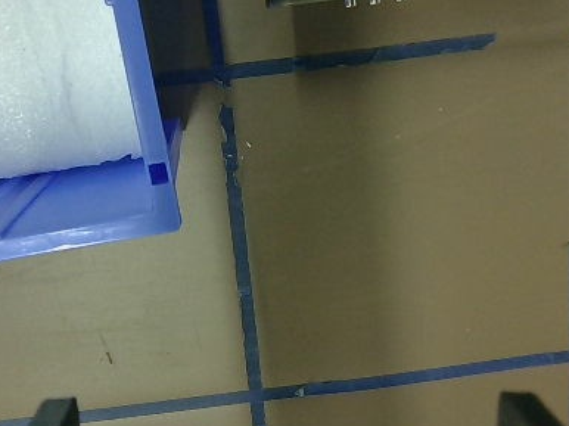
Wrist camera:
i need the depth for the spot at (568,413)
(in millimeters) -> approximately 554 millimeters
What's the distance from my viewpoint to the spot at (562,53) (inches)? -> approximately 18.2 inches
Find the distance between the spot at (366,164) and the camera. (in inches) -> approximately 18.6 inches
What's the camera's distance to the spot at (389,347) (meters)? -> approximately 0.519 meters
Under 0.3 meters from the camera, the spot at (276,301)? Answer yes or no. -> no
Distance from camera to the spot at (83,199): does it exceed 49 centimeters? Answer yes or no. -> no
